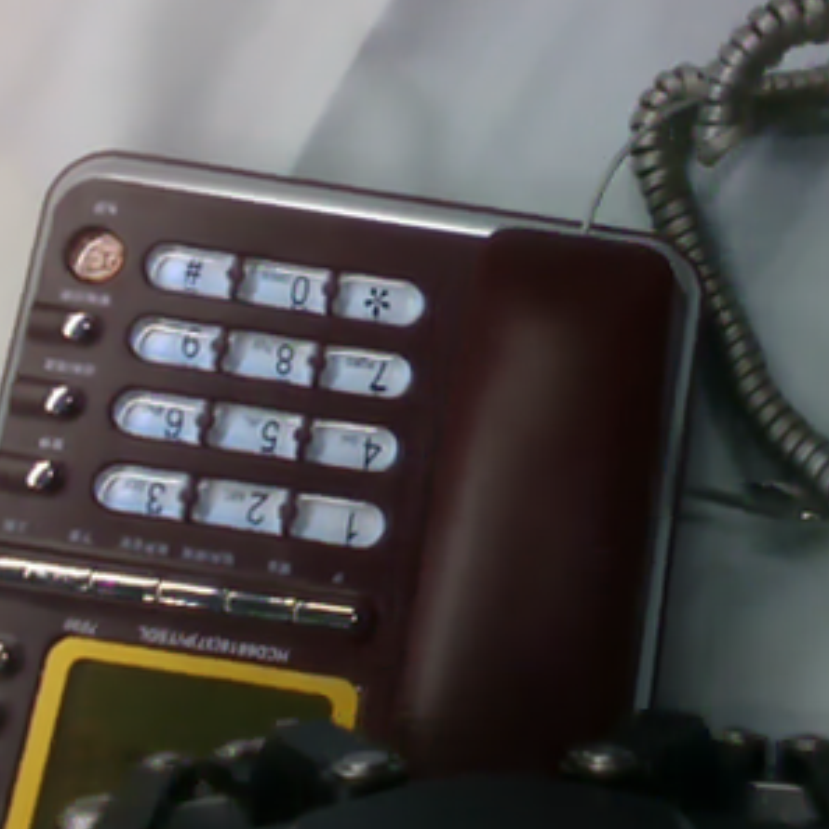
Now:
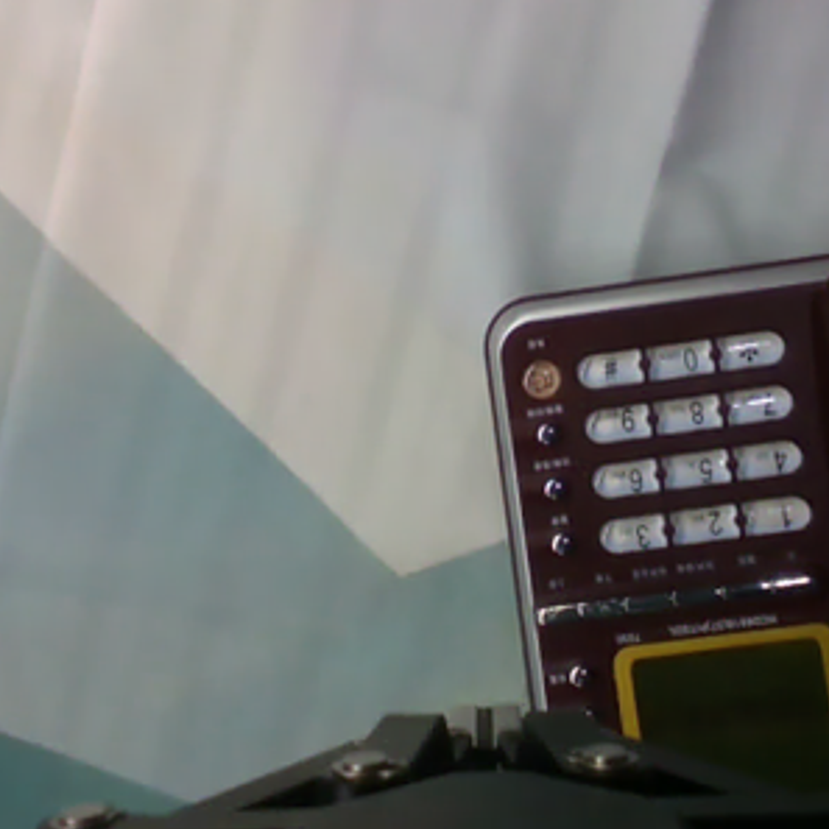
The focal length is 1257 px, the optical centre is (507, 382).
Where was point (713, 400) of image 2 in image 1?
[309, 349]
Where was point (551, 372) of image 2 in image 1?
[113, 251]
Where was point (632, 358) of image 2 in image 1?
[223, 265]
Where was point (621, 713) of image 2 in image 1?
[31, 724]
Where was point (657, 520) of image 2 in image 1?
[180, 482]
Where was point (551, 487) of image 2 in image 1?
[58, 397]
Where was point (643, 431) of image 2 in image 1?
[205, 361]
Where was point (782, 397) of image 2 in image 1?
[399, 372]
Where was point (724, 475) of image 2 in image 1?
[289, 449]
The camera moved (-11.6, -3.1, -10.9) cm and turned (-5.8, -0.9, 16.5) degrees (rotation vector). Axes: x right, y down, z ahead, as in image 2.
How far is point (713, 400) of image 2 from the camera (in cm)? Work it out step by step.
Same point in image 1: (309, 349)
Lens distortion: small
With the camera's turn undone = (309, 349) rotated by (5.8, 0.9, -16.5) degrees = (308, 278)
Parallax in x = 308 - 713 = -405 px
Pixels from centre = 308 - 507 = -199 px
Depth = (focal length * move right - pixels from centre * move ahead) / parallax = (1257 * (-11.6) - (-199) * (-10.9)) / (-405) = (-14581.2 - 2169.1) / (-405) = -16750.3 / (-405) = 41.4 cm
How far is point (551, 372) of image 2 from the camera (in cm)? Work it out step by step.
Same point in image 1: (113, 251)
Lens distortion: small
With the camera's turn undone = (113, 251) rotated by (5.8, 0.9, -16.5) degrees = (91, 240)
Parallax in x = 91 - 551 = -460 px
Pixels from centre = 91 - 507 = -416 px
Depth = (focal length * move right - pixels from centre * move ahead) / parallax = (1257 * (-11.6) - (-416) * (-10.9)) / (-460) = (-14581.2 - 4534.4) / (-460) = -19115.6 / (-460) = 41.6 cm
